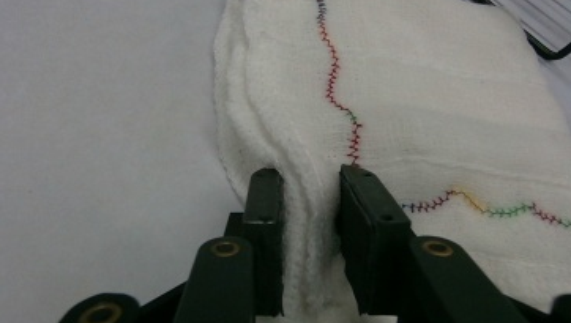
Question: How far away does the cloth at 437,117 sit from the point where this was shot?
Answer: approximately 11.3 centimetres

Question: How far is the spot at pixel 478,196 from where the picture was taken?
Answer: approximately 10.4 centimetres

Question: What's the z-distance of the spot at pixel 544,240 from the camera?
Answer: approximately 10.1 centimetres

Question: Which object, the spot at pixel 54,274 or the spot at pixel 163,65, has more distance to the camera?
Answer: the spot at pixel 163,65

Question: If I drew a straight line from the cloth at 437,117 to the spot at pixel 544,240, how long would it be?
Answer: approximately 4.8 centimetres

